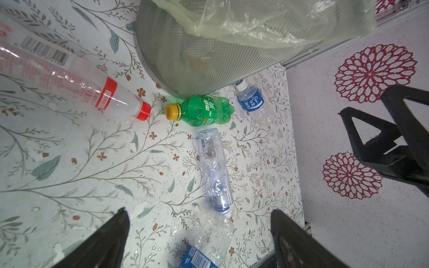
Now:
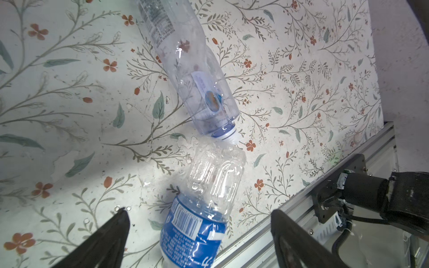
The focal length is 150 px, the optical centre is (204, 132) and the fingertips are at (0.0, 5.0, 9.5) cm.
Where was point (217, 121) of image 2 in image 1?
[218, 201]
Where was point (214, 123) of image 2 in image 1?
[215, 201]
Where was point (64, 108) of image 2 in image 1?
[150, 175]
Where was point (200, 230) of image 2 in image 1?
out of view
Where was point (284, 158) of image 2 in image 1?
[247, 235]
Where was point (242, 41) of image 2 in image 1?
[235, 156]
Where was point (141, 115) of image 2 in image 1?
[182, 187]
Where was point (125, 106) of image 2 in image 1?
[176, 180]
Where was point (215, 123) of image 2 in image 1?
[216, 201]
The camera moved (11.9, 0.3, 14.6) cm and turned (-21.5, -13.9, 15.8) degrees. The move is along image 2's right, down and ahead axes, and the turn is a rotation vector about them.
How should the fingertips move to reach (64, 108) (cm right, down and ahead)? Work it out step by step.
In image 1: (150, 175)
Lens distortion: small
With the camera's turn undone = (150, 175) rotated by (21.5, 13.9, -15.8) degrees = (195, 124)
Parallax in x = 195 - 64 = 131 px
Pixels from centre = 195 - 204 = -9 px
Depth = (focal length * move right - pixels from centre * move ahead) / parallax = (150 * 11.9 - (-9) * 14.6) / 131 = (1785 - (-131.4)) / 131 = 1916.4 / 131 = 14.6 cm
Right of the camera = (x - centre x) * depth / focal length = (64 - 204) * 14.6 / 150 = -13.6 cm
Down from the camera = (y - centre y) * depth / focal length = (108 - 132) * 14.6 / 150 = -2.3 cm
From the fingertips = (right, down, depth) - fingertips = (-13.6, -2.3, 14.6) - (0.0, 5.0, 9.5) = (-13.6, -7.3, 5.1) cm
If I closed now, would that point be between the fingertips? no
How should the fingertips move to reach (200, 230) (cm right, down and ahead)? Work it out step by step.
In image 1: out of view, so can't triangulate
Estimated depth ~ 14.4 cm
Right of the camera ~ -0.3 cm
Down from the camera ~ 8.8 cm
From the fingertips = (right, down, depth) - fingertips = (-0.3, 8.8, 14.4) - (0.0, 5.0, 9.5) = (-0.3, 3.8, 4.9) cm
If I closed now, would that point be between the fingertips? no
